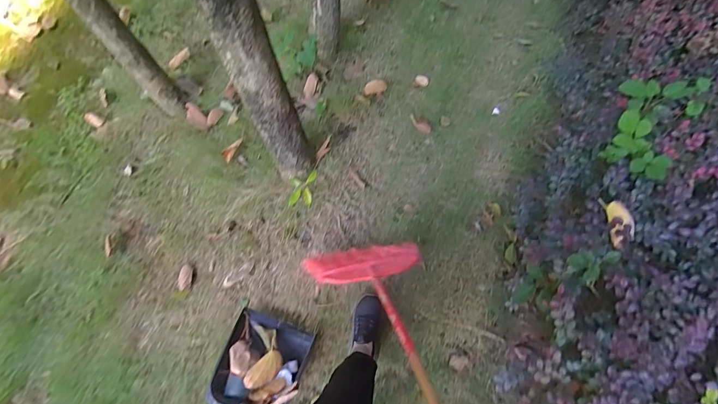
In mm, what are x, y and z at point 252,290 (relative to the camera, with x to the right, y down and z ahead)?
(-359, 296, 1166)

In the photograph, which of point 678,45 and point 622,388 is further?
point 678,45

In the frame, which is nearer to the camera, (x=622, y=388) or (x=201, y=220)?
(x=622, y=388)

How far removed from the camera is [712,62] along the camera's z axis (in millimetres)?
1257

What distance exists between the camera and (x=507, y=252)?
1.31 meters

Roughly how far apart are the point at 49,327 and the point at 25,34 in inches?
53.96

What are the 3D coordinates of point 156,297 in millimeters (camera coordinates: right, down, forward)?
(-675, 316, 1158)

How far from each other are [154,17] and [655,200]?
7.007 ft

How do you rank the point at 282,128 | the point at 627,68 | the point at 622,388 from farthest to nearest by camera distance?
the point at 627,68 > the point at 282,128 > the point at 622,388

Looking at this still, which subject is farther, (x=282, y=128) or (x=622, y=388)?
(x=282, y=128)

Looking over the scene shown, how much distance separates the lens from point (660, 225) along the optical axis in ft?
3.03

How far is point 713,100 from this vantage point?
1232mm

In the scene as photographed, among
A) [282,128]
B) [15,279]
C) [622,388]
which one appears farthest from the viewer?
[15,279]

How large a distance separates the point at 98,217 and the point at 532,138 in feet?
5.86

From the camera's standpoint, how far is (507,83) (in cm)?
167.7

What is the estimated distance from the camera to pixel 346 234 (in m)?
1.25

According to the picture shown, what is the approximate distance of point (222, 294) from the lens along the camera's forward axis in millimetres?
1151

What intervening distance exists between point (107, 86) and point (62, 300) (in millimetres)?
885

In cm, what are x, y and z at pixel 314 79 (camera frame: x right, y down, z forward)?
(-19.2, -53.0, 149.3)

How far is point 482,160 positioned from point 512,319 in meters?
0.63

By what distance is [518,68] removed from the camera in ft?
5.67

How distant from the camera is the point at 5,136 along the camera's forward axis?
1.34m

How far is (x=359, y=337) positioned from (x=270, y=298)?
0.33m
